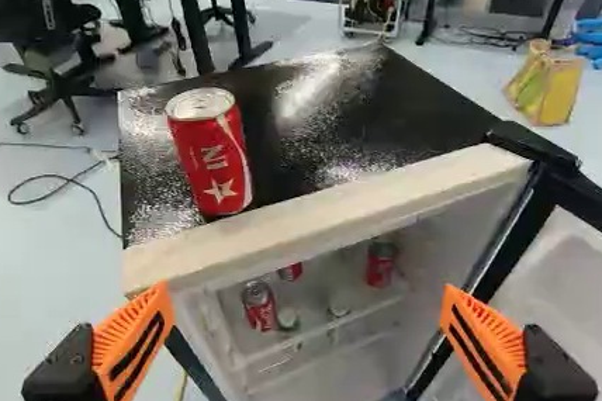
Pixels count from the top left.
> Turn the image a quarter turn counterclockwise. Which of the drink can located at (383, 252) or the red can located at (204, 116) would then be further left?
the red can
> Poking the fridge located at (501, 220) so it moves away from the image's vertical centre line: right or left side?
left
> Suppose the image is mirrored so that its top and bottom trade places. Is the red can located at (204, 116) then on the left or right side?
left
